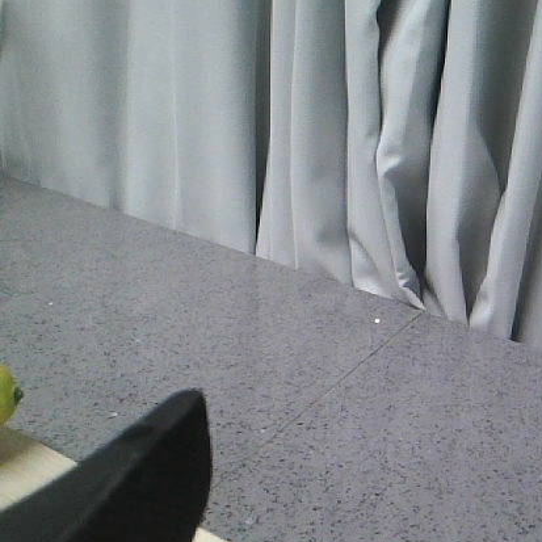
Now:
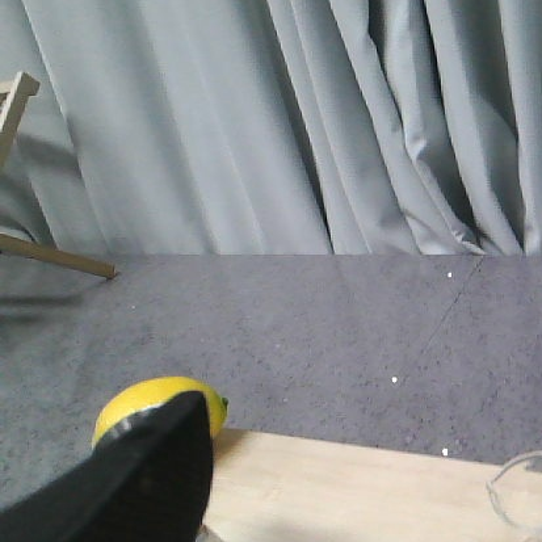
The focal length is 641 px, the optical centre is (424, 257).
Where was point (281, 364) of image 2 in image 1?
[131, 364]
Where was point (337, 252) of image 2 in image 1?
[259, 254]
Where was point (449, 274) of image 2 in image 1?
[376, 320]
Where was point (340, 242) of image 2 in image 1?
[266, 243]
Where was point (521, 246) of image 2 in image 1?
[468, 314]
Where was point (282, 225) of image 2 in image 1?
[207, 202]
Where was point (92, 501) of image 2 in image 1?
on the gripper
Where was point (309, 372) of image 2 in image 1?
[161, 386]
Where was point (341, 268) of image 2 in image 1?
[256, 273]
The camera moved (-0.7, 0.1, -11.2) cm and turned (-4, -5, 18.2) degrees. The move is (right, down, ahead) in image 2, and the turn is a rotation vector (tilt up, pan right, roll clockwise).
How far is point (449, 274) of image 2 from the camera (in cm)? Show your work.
In image 1: (376, 320)
Lens distortion: small
Corrected for the turn = (376, 320) rotated by (4, 5, -18.2) degrees = (446, 279)
Parallax in y = 279 − 274 = 5 px, too small to triangulate
Estimated depth ≈ 69.0 cm
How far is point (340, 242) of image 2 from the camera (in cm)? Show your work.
In image 1: (266, 243)
Lens distortion: small
Corrected for the turn = (266, 243) rotated by (4, 5, -18.2) degrees = (320, 240)
Parallax in x = 320 − 340 = -20 px
Pixels from centre = 320 − 424 = -104 px
Depth = (focal length × move right − pixels from centre × move ahead) ÷ parallax = (641 × (-0.7) − (-104) × (-11.2)) ÷ (-20) = (-448.7 − 1164.8) ÷ (-20) = -1613.5 ÷ (-20) = 80.7 cm
